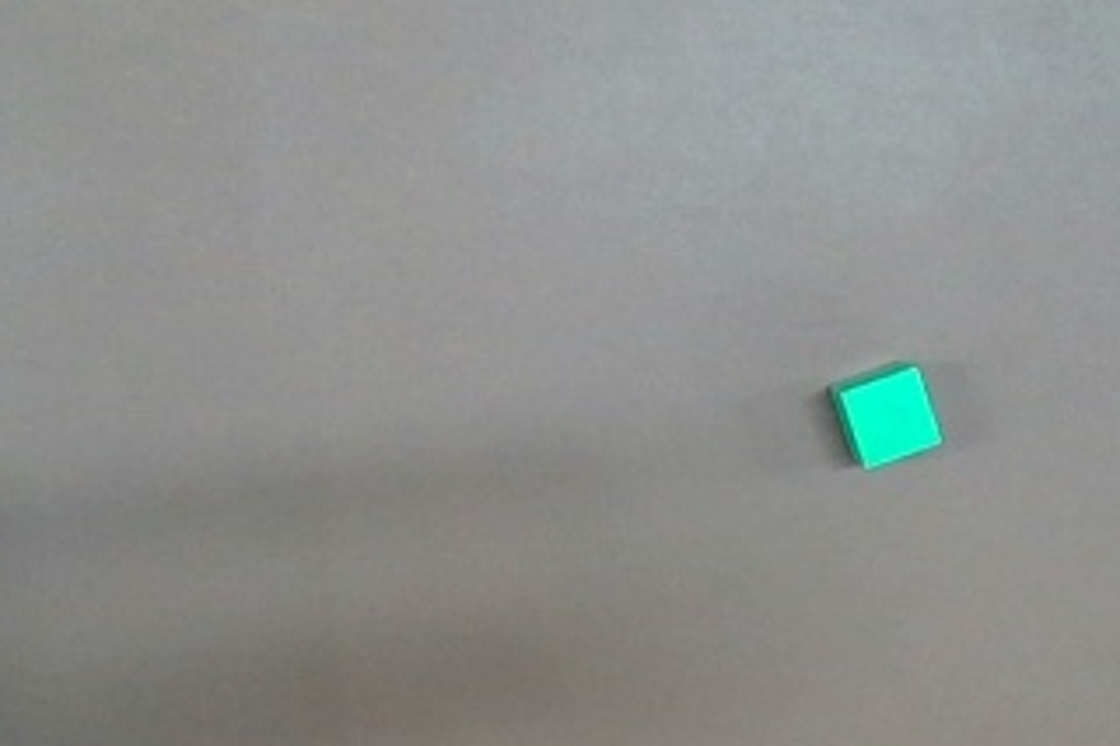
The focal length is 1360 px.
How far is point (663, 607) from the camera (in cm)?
63.1
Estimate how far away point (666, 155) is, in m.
0.598
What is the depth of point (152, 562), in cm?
62.7
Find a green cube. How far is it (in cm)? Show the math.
Location: (883, 411)
Edge pixels: (872, 372), (901, 458)
Apparent size = √((901 − 872)² + (458 − 372)²) = 91 px
Actual size ≈ 3.9 cm
Depth = focal length × actual size ÷ apparent size = 1360 × 3.9 ÷ 91 = 58.3 cm
